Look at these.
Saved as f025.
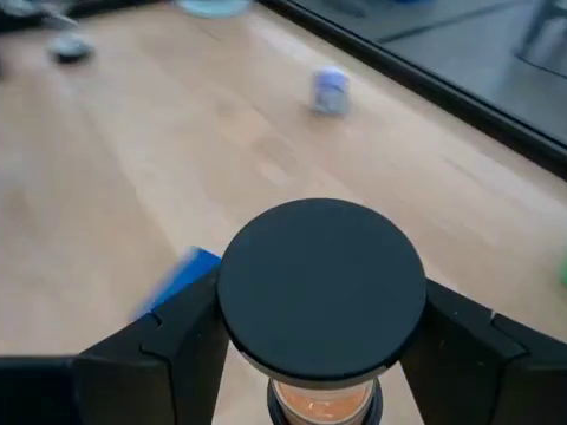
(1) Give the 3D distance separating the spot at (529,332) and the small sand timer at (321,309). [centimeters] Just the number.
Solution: 3.7
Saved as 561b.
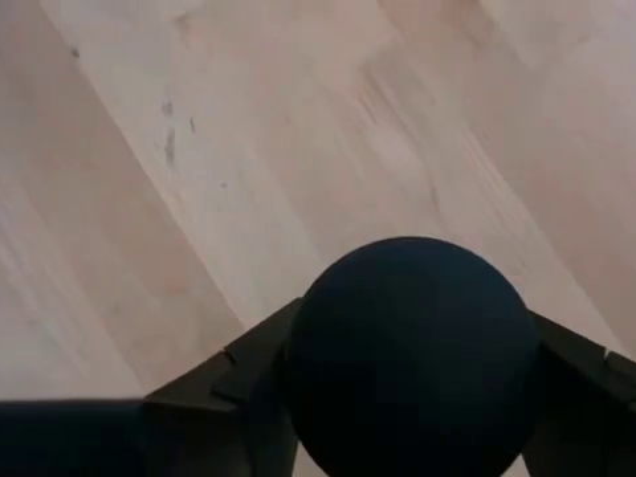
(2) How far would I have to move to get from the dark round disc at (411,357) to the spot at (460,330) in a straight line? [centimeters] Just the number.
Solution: 1.0
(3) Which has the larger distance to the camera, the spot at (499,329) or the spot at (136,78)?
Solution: spot at (136,78)
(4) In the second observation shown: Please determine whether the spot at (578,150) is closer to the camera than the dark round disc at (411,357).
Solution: Nope
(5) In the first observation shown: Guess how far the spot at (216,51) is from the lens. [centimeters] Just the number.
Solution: 47.4
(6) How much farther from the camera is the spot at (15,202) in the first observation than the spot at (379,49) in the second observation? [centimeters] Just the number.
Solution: 8.0
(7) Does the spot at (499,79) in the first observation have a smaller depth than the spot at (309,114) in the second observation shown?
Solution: Nope
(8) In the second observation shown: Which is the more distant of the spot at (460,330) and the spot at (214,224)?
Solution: spot at (214,224)
